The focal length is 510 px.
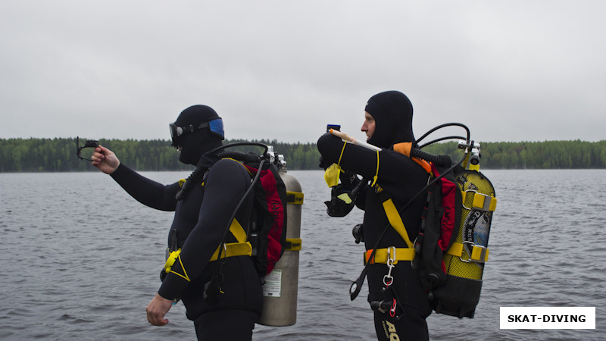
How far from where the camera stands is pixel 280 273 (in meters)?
3.93

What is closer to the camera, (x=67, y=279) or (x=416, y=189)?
(x=416, y=189)

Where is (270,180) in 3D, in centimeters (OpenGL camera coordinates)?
(-25, -8, -378)

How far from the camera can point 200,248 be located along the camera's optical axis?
3201 mm

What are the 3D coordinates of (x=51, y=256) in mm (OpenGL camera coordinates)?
(-8337, -2846, -16766)

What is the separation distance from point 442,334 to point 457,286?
5490mm

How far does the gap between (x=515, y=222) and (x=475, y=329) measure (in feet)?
58.1

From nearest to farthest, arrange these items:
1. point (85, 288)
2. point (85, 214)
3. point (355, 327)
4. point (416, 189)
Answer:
point (416, 189) → point (355, 327) → point (85, 288) → point (85, 214)

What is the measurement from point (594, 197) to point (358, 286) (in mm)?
47442

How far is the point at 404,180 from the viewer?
11.6 ft

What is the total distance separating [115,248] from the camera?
18.1 meters

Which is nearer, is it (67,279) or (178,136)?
(178,136)

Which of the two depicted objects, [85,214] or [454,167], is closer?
[454,167]

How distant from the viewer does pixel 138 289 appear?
39.4ft

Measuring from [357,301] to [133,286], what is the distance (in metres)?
5.46

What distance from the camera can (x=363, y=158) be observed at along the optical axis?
3447 millimetres

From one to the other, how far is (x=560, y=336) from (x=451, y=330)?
1.74 m

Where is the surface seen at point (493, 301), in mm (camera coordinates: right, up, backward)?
(3973, -2725, -10562)

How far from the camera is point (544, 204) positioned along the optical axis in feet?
120

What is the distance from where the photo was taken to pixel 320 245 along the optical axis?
18.3 m

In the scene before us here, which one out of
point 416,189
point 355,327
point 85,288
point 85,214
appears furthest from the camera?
point 85,214

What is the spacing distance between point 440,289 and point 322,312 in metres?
6.74

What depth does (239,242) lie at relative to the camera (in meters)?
3.54
